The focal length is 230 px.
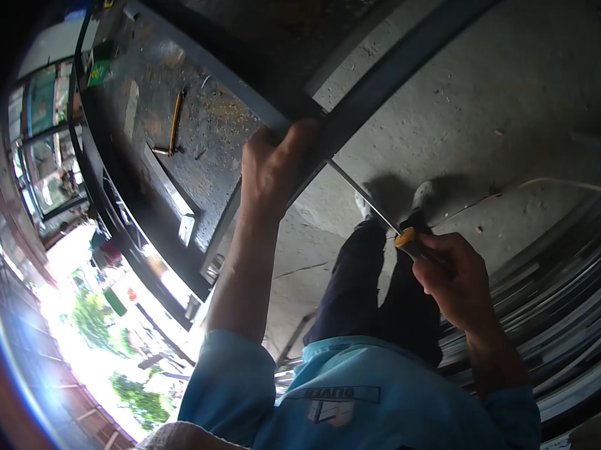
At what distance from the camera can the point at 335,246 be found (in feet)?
4.252

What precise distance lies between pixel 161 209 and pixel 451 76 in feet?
3.462

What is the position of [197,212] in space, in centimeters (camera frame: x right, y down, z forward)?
(-21.5, -2.4, 44.5)

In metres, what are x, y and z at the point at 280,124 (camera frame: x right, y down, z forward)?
(-0.023, -0.103, 0.224)

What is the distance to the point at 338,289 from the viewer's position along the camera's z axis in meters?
0.596

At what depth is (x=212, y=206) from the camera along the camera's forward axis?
411 millimetres

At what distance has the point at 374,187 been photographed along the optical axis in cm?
96.3

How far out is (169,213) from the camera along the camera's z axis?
0.500m

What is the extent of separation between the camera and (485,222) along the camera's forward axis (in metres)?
0.789

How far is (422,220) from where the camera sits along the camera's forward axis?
33.54 inches

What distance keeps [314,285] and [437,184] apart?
39.90 inches

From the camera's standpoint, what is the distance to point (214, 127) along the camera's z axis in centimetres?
32.4

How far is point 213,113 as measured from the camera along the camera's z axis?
0.313 m

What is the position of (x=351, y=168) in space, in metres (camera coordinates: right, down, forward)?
(0.217, -0.249, 0.979)

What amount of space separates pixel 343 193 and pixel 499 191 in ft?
2.396

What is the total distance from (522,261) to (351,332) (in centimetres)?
57.9
